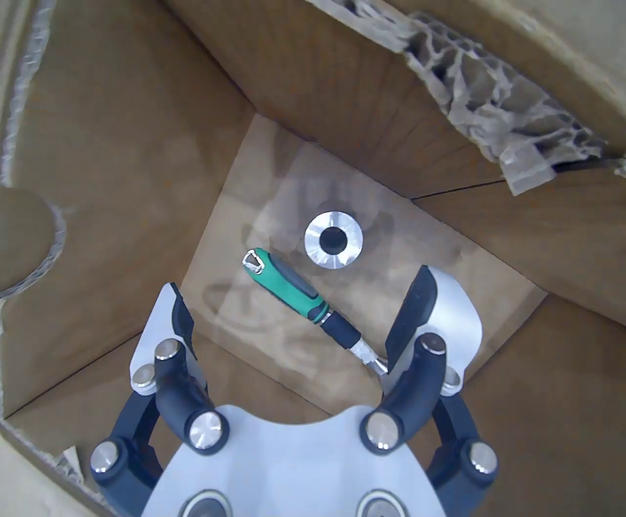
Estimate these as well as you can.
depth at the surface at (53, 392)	14.6 cm
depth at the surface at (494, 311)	20.1 cm
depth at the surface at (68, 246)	11.5 cm
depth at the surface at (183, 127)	13.5 cm
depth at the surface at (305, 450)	5.5 cm
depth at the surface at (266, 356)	25.4 cm
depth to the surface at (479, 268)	19.4 cm
